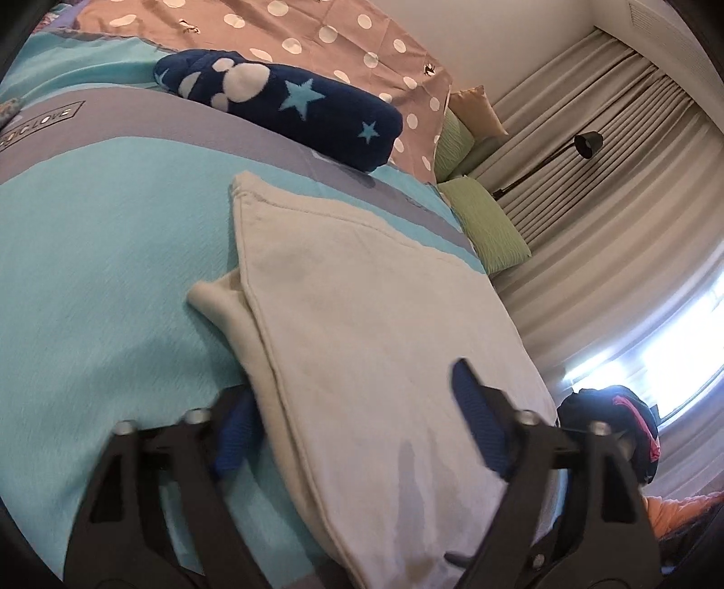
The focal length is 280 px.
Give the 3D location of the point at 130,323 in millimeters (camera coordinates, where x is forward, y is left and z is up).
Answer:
(81, 91, -14)

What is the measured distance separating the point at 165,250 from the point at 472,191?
1462mm

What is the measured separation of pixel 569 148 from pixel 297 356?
5.596ft

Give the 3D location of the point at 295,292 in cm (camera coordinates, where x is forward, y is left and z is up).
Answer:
(13.5, 3.2, -0.3)

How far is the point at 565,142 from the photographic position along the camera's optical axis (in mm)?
1077

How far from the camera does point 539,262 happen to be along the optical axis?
1.243 m

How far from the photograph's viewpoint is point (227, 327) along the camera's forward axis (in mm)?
100

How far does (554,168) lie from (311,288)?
5.250 feet

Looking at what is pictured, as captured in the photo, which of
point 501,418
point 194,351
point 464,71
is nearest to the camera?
point 501,418

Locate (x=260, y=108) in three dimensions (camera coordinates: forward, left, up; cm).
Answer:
(27.2, 12.2, 21.8)

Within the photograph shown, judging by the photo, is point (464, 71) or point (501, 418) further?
point (464, 71)

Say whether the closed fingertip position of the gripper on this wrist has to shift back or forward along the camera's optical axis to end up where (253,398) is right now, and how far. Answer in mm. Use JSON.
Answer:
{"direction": "back", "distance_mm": 40}

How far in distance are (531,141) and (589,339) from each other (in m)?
1.146

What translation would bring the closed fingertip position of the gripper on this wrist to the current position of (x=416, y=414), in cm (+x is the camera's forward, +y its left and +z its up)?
(0.8, -3.1, -3.5)

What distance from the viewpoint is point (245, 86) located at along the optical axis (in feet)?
0.838

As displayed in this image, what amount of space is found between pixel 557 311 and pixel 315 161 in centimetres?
142.0

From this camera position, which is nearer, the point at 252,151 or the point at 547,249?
the point at 252,151

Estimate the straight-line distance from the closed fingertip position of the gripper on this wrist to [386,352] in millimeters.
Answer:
27

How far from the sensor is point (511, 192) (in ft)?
4.362

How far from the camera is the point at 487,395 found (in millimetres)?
82

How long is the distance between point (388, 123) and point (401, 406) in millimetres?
323

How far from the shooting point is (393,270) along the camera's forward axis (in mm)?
219

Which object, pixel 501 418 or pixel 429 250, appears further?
pixel 429 250

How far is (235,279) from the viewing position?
119mm

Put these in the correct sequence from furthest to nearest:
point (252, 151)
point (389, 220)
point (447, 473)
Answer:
point (389, 220) > point (252, 151) > point (447, 473)

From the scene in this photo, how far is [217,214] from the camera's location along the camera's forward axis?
13.7cm

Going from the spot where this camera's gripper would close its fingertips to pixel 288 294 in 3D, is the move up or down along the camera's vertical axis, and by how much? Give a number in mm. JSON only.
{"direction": "up", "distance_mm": 31}
